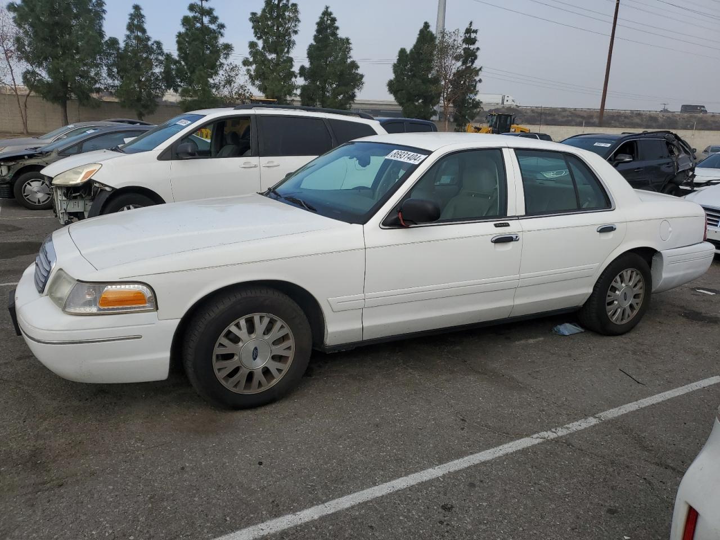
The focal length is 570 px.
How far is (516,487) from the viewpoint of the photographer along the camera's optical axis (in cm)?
287

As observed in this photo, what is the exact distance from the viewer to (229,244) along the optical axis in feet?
10.9

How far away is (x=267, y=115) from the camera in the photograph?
24.4 ft

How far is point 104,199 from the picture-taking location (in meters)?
6.70

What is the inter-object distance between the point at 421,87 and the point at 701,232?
3997cm

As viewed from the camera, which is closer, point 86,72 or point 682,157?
point 682,157

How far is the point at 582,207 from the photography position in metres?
4.61

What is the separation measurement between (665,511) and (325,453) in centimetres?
169

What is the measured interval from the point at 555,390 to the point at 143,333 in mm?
2708

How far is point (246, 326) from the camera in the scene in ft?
10.9

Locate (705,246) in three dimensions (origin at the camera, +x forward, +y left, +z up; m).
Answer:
(5.31, -3.20, 0.22)

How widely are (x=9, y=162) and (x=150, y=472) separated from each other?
944 cm

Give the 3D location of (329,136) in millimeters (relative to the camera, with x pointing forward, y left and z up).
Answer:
(7773, 408, 1813)

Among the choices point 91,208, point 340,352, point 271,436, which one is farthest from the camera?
point 91,208

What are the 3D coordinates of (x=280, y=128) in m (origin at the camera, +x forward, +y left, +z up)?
(7.52, 1.05, 1.86)

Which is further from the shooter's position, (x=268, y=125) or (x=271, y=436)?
(x=268, y=125)

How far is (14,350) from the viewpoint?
4141 millimetres

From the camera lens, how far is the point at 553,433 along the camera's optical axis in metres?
3.38

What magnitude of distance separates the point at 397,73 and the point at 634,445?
143 ft

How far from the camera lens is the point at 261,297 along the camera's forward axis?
333 centimetres

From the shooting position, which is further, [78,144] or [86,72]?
[86,72]

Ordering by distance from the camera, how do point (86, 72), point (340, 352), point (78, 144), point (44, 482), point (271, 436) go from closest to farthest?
point (44, 482)
point (271, 436)
point (340, 352)
point (78, 144)
point (86, 72)

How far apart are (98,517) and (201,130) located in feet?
18.0
